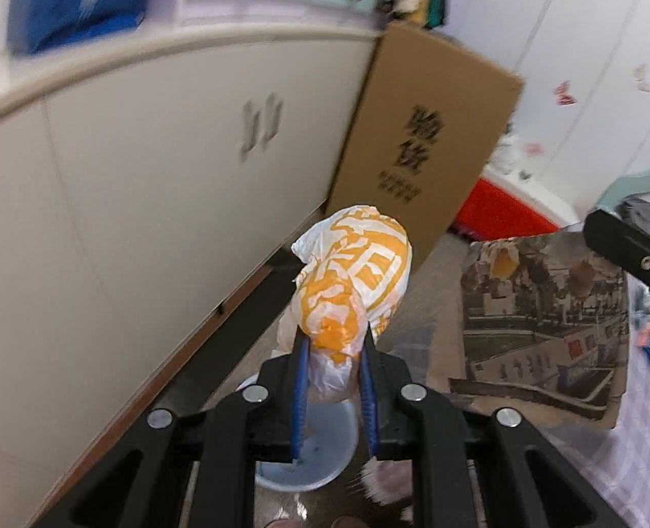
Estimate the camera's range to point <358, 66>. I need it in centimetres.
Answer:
Roughly 77.7 cm.
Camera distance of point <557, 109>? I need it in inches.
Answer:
Depth: 42.2 in.
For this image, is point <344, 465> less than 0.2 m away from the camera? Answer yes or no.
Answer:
no
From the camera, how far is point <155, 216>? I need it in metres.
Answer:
Approximately 0.438 m.
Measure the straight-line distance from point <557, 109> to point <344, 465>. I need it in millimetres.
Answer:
Just about 1666 mm.
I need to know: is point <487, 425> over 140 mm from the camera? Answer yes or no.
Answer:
no
